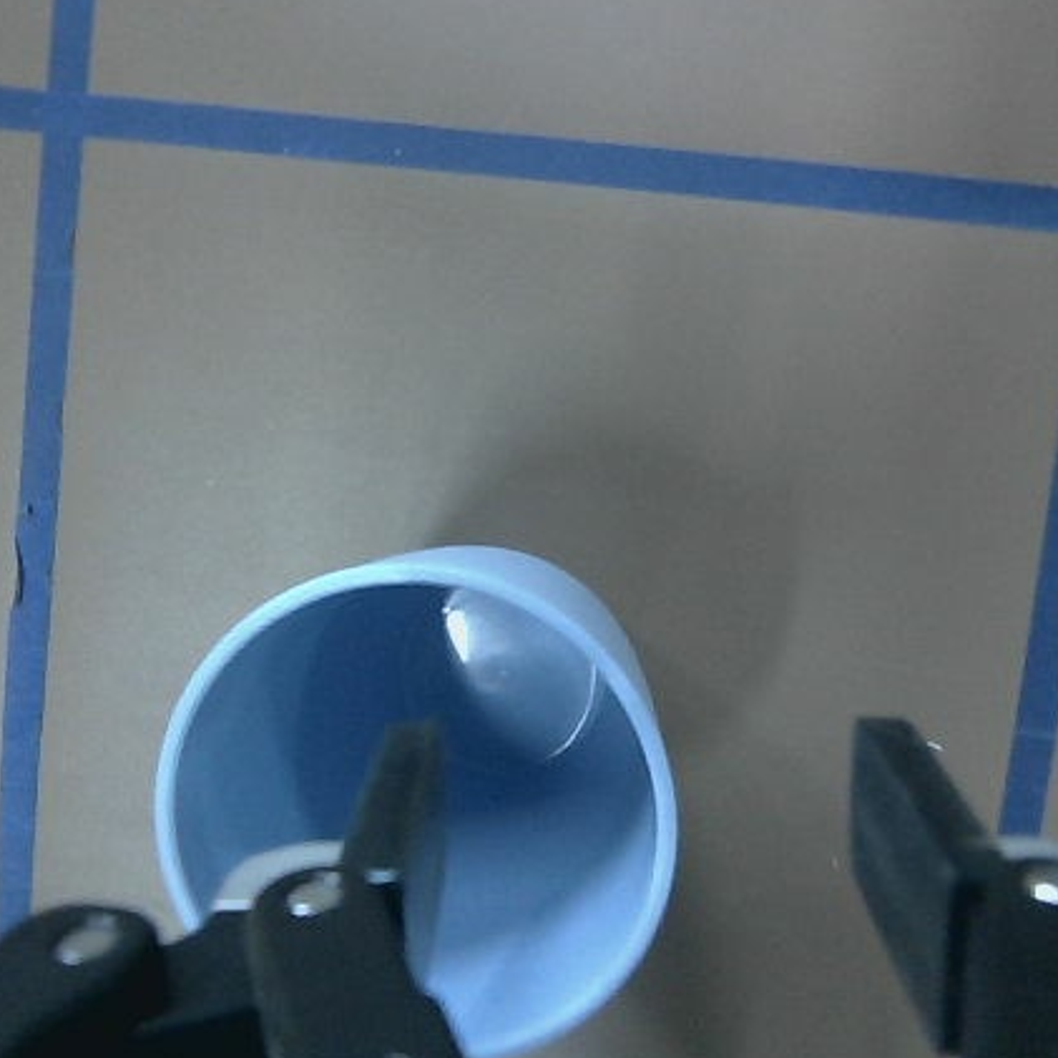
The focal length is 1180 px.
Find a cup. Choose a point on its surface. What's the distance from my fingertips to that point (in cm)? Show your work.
Where the fingertips would meet: pixel (650, 791), depth ≈ 15.9 cm
Cup: pixel (486, 642), depth ≈ 28.3 cm
Ahead = object depth - fingertip depth = 28.3 - 15.9 = 12.4 cm
Right of the fingertips ≈ -3.1 cm
Down from the fingertips ≈ -0.6 cm
Total distance = sqrt(ahead^2 + right^2 + down^2) = sqrt(12.4^2 + (-3.1)^2 + (-0.6)^2) = 12.8 cm
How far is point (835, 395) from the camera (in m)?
0.276
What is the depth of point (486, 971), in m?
0.198
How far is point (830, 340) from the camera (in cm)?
27.5
